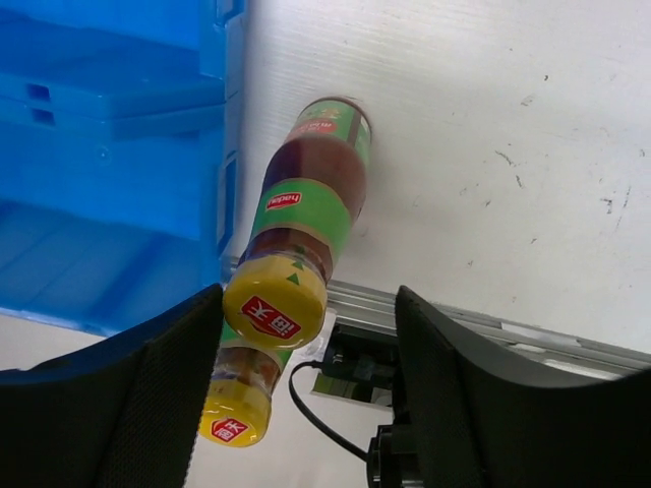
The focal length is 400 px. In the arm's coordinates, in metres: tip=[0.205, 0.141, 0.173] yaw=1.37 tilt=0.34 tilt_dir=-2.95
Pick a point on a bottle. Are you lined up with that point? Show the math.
Bottle: at (312, 195)
Where the gripper would land: (308, 294)
Gap right in the image ≈ -0.003 m
Gap up in the image ≈ 0.028 m
Image right, in the arm's axes = (cos(yaw), sin(yaw)) = (cos(1.37), sin(1.37)) = (0.199, 0.980)
Image up, in the arm's axes = (-sin(yaw), cos(yaw)) = (-0.980, 0.199)
Move = gap right × image right + gap up × image up = -0.003 × (0.199, 0.980) + 0.028 × (-0.980, 0.199) = (-0.028, 0.003) m
Target = tip + move = (0.205, 0.141) + (-0.028, 0.003) = (0.177, 0.144) m
Distance to move = √((-0.028)² + 0.003²) = 0.028 m
Lined up (within 0.02 m)? 0.028 ≥ 0.02, so no
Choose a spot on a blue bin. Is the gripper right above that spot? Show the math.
Blue bin: at (120, 90)
Where the gripper would land: (308, 294)
Gap right in the image ≈ -0.096 m
Gap up in the image ≈ 0.058 m
Image right, in the arm's axes = (cos(yaw), sin(yaw)) = (cos(1.37), sin(1.37)) = (0.199, 0.980)
Image up, in the arm's axes = (-sin(yaw), cos(yaw)) = (-0.980, 0.199)
Move = gap right × image right + gap up × image up = -0.096 × (0.199, 0.980) + 0.058 × (-0.980, 0.199) = (-0.076, -0.083) m
Target = tip + move = (0.205, 0.141) + (-0.076, -0.083) = (0.129, 0.058) m
Distance to move = √((-0.076)² + (-0.083)²) = 0.113 m
Lined up (within 0.02 m)? 0.113 ≥ 0.02, so no
